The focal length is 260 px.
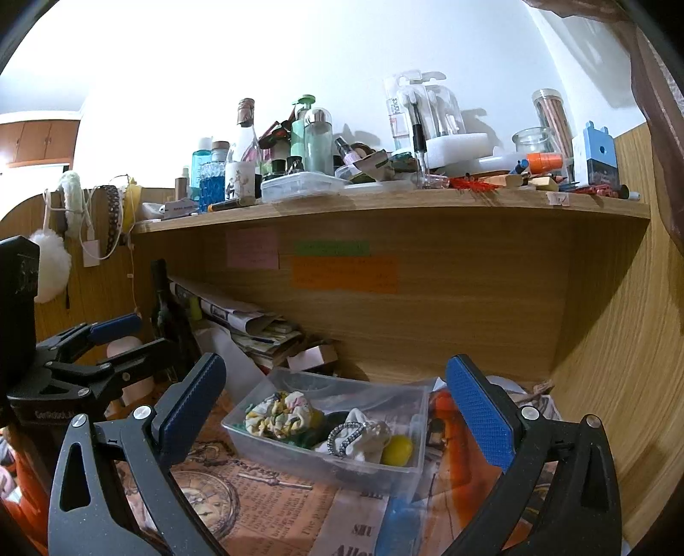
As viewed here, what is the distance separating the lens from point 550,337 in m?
0.34

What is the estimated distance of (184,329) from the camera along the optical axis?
399 mm

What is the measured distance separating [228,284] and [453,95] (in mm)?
604

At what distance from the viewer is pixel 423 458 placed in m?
0.23

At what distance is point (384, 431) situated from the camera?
27.8 centimetres

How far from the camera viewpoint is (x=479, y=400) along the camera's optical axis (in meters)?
0.07

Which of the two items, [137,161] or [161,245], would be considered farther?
[137,161]

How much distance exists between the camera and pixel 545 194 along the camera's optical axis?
0.15m

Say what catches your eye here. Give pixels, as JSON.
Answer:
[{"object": "white puff", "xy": [54, 264]}]

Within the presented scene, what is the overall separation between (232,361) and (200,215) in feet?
0.86

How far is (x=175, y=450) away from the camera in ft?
0.20

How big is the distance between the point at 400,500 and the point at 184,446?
296mm

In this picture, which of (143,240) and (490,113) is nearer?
(490,113)

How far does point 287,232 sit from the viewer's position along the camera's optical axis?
1.655 feet

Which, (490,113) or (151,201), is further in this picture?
(151,201)

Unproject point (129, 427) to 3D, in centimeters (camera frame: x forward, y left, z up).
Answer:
(5.4, 6.4, -4.5)

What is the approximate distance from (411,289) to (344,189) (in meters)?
0.26

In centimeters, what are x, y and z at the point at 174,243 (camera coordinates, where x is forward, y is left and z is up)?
(51.1, 36.4, 9.1)
